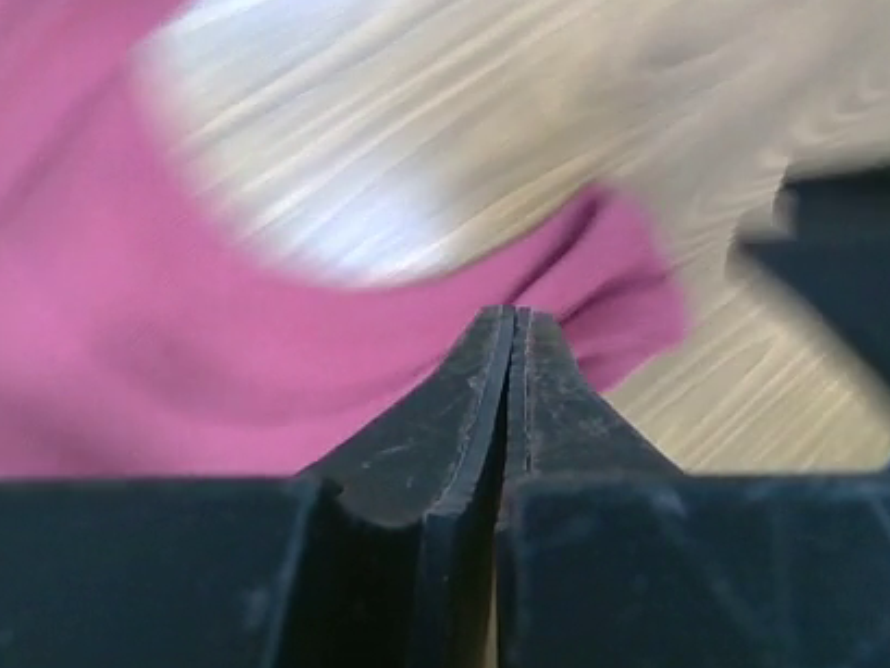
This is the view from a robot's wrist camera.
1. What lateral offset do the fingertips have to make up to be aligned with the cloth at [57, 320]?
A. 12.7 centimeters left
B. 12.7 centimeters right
A
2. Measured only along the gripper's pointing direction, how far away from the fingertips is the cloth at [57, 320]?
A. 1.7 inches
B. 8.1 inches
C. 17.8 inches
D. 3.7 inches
A
